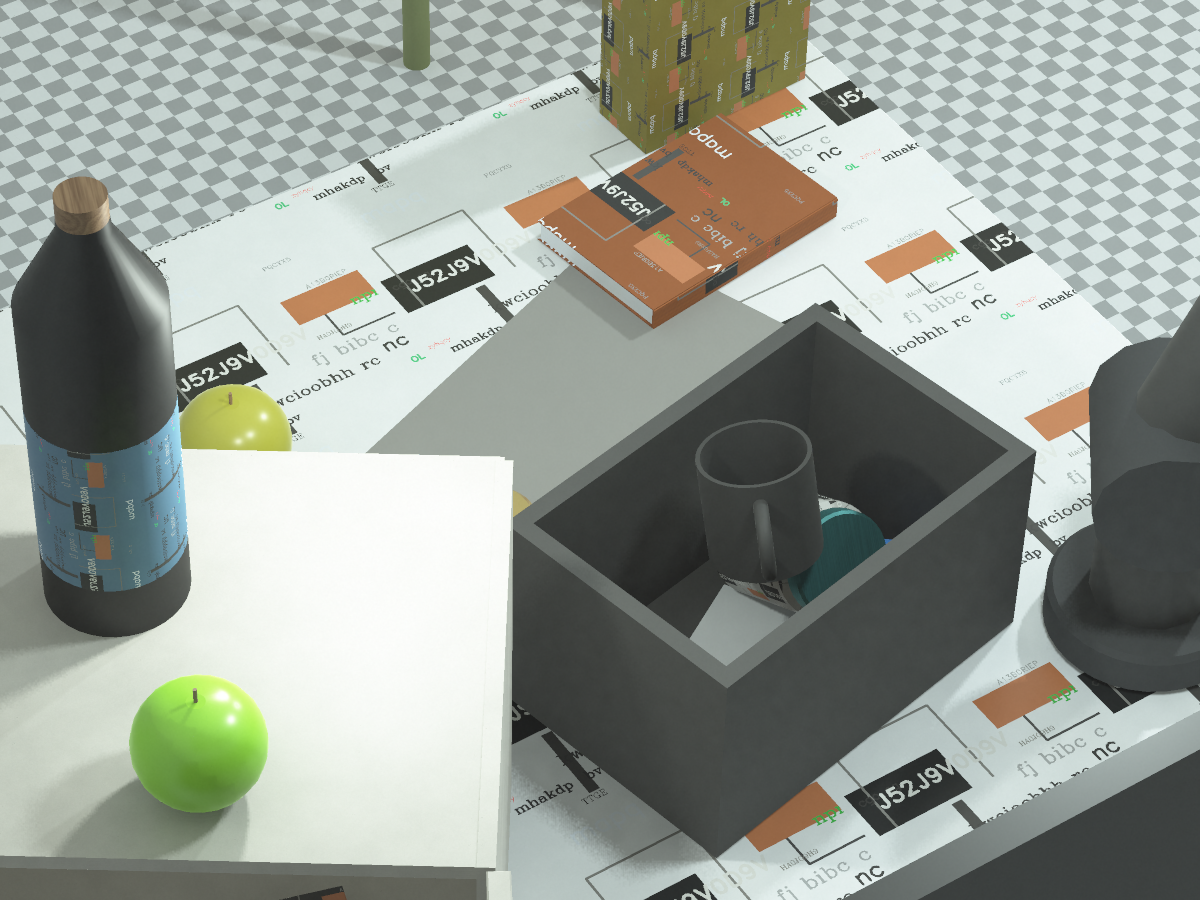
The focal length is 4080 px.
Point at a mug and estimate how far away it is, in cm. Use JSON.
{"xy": [759, 501], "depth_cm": 265.2}
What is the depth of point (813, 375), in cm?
284.2
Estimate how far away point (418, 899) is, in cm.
265.0
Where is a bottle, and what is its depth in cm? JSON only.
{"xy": [101, 422], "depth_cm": 228.1}
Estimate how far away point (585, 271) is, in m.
3.08
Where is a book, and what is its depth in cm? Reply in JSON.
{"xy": [687, 220], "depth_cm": 309.8}
